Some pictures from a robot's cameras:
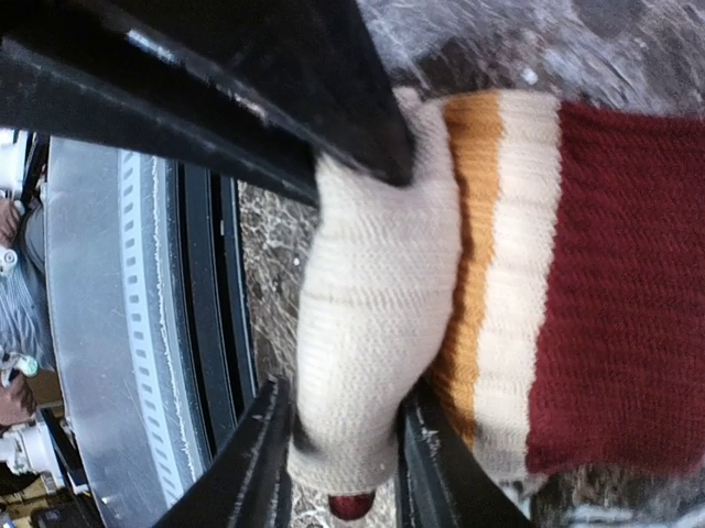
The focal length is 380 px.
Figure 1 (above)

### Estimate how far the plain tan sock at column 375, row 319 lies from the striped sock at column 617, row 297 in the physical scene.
Straight line: 44mm.

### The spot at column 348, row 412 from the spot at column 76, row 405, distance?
Close to 482mm.

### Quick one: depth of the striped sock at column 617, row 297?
Roughly 53mm.

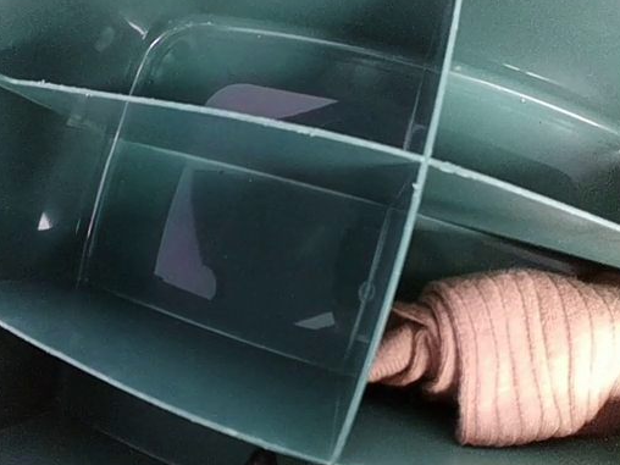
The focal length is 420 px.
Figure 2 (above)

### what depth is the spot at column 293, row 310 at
The depth is 167mm.

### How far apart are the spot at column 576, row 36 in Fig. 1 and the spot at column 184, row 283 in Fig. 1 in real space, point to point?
Roughly 173mm.

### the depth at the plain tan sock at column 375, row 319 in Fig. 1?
64mm.

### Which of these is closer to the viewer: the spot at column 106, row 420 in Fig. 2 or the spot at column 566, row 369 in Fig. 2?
The spot at column 566, row 369 in Fig. 2 is nearer.

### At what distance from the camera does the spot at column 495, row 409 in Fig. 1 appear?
66mm or so.

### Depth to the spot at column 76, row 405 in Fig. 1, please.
Approximately 375mm.

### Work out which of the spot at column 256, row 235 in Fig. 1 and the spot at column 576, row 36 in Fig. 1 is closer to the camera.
Pretty sure it's the spot at column 576, row 36 in Fig. 1.

